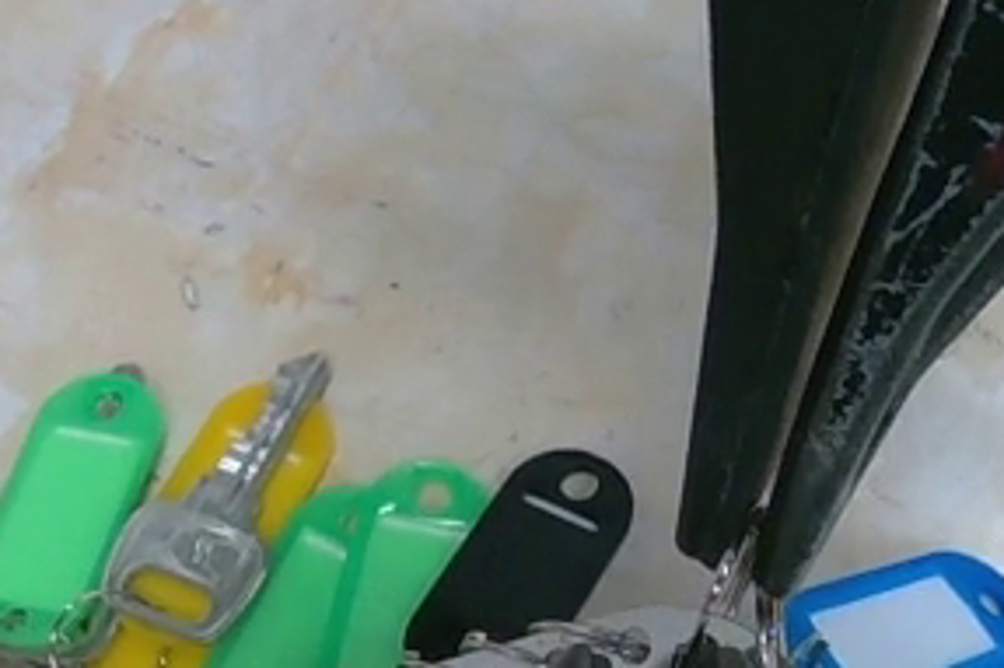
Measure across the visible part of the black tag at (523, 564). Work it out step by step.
Real size: about 2.0 cm
Endpoints: (474, 531), (582, 603)
Apparent size = sqrt((582 - 474)^2 + (603 - 531)^2) = 130 px
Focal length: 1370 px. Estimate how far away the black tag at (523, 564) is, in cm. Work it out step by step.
Depth = focal length * real size / apparent size = 1370 * 2.0 / 130 = 21.1 cm
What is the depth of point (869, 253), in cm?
11.9
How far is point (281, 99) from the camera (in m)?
0.253
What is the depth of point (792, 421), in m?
0.134
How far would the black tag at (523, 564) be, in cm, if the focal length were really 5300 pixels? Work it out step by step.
Depth = focal length * real size / apparent size = 5300 * 2.0 / 130 = 81.5 cm
